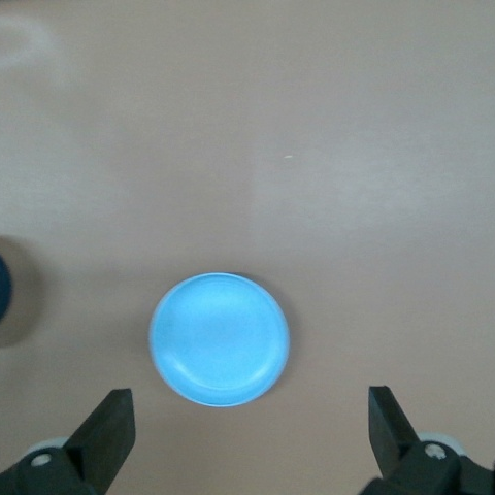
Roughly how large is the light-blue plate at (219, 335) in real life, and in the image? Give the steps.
True span ≈ 19.8 cm
Edge pixels: (150, 340), (288, 340)
Span in pixels = 288 - 150 = 138 px
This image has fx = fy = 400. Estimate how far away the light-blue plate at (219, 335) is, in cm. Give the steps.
Distance from the camera = focal length * true span / span in pixels = 400 * 19.8 / 138 = 57.4 cm
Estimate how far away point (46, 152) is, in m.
0.59
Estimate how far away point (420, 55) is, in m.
0.55
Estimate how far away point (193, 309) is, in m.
0.58
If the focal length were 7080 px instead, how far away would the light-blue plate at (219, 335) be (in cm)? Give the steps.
Distance from the camera = focal length * true span / span in pixels = 7080 * 19.8 / 138 = 1015.8 cm
